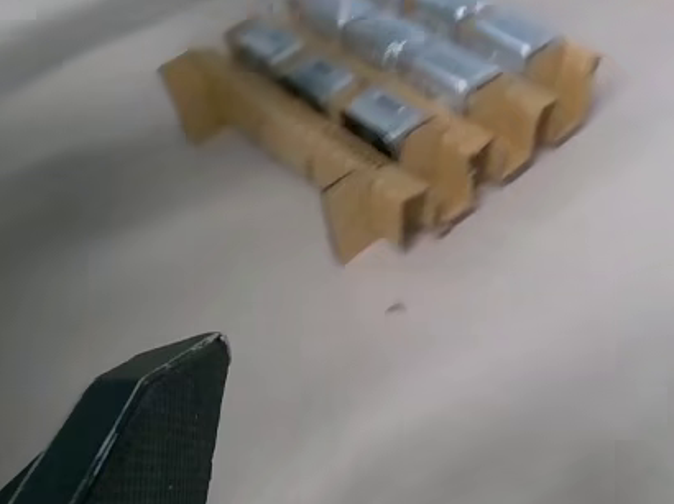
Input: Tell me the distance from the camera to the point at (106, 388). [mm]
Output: 74
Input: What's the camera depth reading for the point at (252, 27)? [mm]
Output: 385
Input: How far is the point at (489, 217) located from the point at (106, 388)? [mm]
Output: 272
